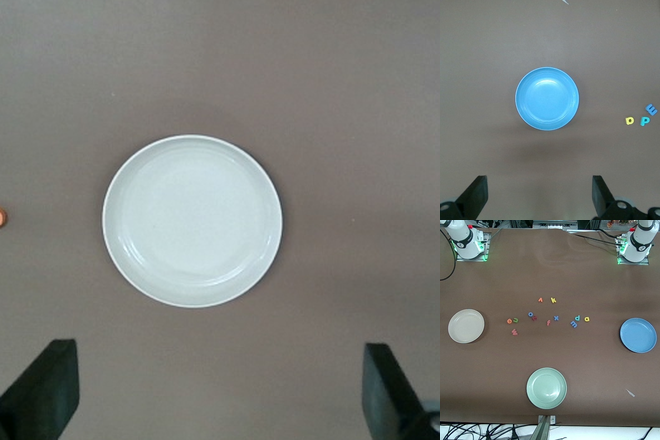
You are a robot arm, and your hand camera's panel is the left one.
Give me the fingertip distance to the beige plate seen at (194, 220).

401 millimeters.

